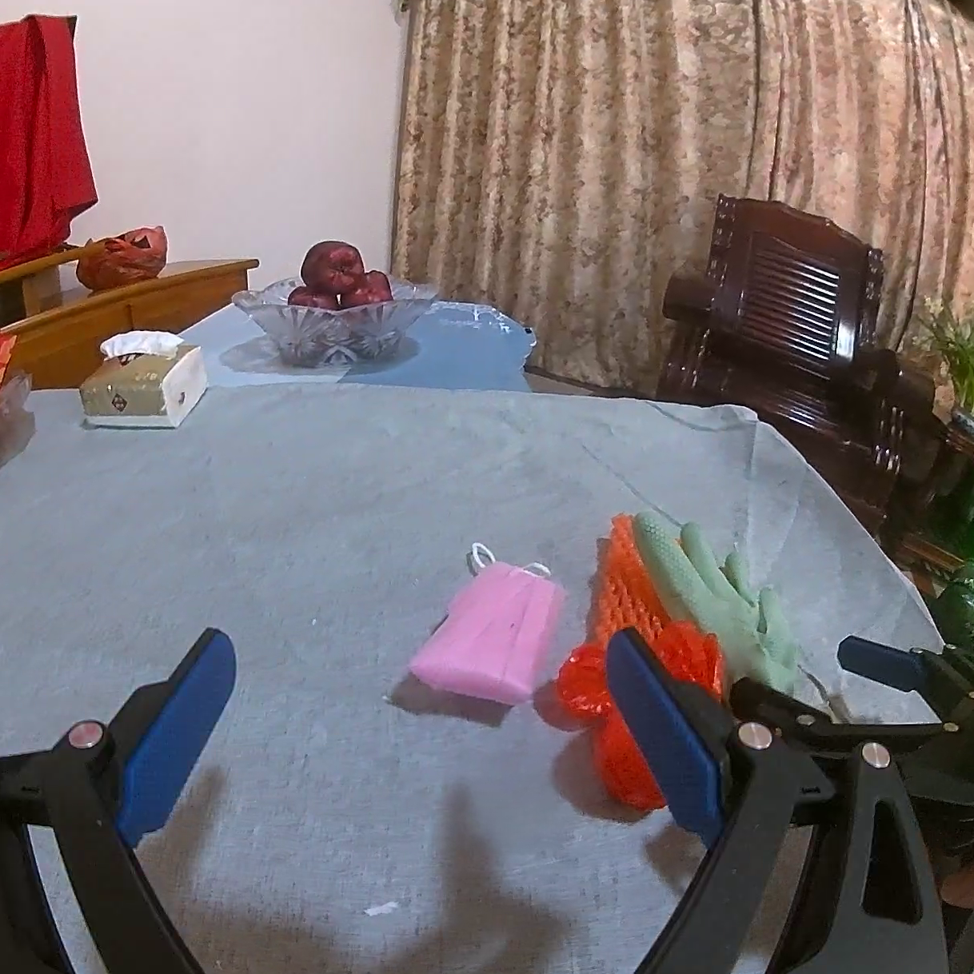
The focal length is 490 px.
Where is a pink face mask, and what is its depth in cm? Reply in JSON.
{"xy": [490, 645], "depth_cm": 18.8}
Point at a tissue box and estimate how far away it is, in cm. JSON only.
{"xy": [139, 389], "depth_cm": 39.9}
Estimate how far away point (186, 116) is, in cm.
112.0
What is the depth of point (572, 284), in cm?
195.6
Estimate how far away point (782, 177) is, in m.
1.154
